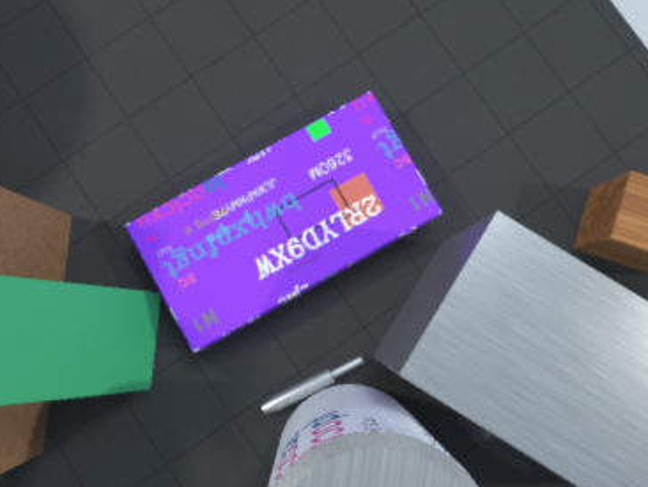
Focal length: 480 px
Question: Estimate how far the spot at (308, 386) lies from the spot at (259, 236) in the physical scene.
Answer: About 8.0 centimetres

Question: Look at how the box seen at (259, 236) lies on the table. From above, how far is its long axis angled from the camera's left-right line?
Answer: About 30 deg

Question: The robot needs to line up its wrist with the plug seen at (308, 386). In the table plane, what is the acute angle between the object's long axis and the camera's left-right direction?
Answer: About 27 deg

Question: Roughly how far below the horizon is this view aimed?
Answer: About 81 deg

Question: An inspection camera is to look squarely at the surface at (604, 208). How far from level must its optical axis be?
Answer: About 0 deg

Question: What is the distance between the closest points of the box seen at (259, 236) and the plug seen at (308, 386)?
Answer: About 3.9 centimetres

